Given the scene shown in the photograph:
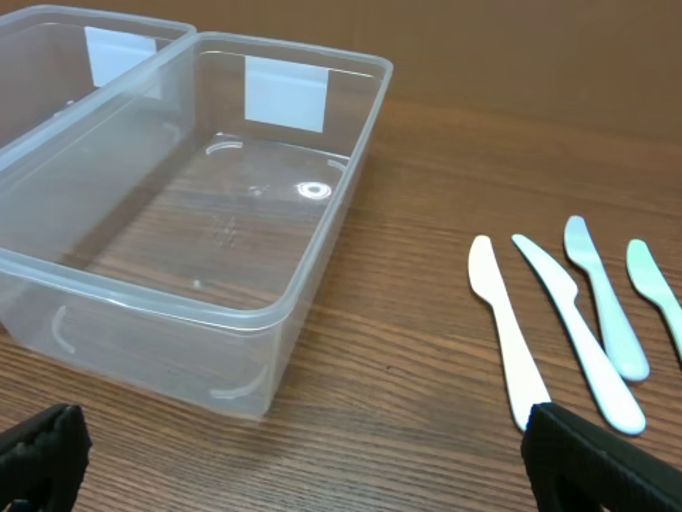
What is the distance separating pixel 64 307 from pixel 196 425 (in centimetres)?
9.5

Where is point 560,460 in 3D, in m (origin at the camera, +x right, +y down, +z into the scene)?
(0.039, 0.036, 0.085)

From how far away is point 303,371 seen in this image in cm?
27.7

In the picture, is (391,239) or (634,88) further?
(634,88)

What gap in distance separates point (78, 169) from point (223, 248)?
0.115 m

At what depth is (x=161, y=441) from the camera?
0.235 meters

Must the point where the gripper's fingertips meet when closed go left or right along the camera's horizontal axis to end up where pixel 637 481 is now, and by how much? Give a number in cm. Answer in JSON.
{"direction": "right", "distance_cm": 5.0}

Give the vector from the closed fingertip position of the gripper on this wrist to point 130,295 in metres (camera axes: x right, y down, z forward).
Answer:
(-0.077, -0.019, 0.086)

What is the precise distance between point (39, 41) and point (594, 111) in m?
0.622

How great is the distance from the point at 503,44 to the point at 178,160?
15.22 inches

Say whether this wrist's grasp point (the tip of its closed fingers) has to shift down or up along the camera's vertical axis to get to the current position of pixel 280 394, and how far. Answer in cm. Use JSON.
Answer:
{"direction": "down", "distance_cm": 4.6}

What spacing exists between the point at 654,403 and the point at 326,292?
0.210 meters

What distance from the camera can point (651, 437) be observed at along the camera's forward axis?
0.273 meters

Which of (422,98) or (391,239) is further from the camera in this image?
(422,98)

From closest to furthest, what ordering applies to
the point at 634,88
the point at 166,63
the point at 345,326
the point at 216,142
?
1. the point at 345,326
2. the point at 166,63
3. the point at 216,142
4. the point at 634,88

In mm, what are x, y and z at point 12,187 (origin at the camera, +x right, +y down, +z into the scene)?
(-183, -38, 239)

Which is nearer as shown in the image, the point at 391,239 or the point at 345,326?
the point at 345,326

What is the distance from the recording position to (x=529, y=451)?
0.097m

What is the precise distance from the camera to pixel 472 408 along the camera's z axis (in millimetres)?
273

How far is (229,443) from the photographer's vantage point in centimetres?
23.9

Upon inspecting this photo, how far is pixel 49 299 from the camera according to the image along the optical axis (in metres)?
0.196

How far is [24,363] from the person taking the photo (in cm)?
25.7

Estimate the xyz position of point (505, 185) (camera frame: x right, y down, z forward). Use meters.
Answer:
(0.157, -0.068, 0.459)

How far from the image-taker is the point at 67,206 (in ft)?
0.985

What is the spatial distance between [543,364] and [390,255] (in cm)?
13.0

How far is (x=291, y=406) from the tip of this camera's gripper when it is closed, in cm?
17.4

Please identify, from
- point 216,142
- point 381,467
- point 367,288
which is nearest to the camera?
point 381,467
